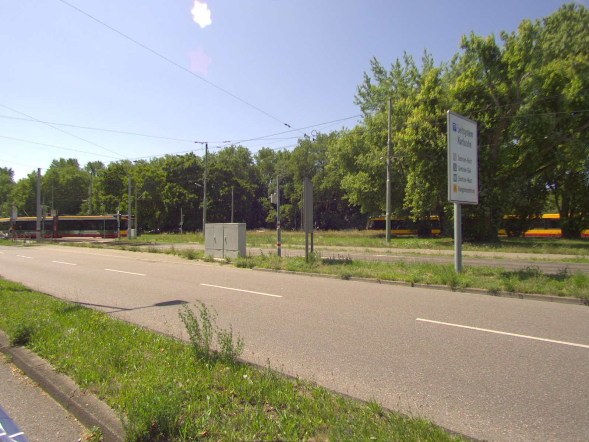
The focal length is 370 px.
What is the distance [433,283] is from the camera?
973 centimetres

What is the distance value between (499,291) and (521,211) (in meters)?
39.0

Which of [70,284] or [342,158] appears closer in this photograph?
[70,284]

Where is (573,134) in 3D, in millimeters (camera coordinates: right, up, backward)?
(15656, 4734, -21389)

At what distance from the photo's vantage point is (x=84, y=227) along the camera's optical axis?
55876 mm

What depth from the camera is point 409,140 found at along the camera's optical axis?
2473 cm

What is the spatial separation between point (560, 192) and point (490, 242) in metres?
13.8

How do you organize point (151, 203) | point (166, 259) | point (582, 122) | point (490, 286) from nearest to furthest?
point (490, 286) → point (166, 259) → point (582, 122) → point (151, 203)

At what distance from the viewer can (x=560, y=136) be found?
2279 centimetres

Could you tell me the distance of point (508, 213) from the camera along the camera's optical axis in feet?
84.7

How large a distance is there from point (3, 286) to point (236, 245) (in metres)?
9.25

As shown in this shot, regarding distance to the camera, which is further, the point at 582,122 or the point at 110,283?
the point at 582,122

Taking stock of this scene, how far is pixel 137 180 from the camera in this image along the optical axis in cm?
7648

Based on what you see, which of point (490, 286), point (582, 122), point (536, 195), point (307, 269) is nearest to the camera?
point (490, 286)

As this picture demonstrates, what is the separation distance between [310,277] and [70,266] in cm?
1074

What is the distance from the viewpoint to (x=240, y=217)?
72.9 m

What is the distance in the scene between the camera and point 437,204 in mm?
25620

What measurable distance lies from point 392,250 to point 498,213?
8.16m

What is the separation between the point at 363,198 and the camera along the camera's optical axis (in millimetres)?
37560

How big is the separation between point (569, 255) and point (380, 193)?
2142cm

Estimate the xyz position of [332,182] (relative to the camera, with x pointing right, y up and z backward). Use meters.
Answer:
(8.18, 8.12, -79.15)

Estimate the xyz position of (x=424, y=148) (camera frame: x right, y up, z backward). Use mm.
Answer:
(8327, 4550, -24073)
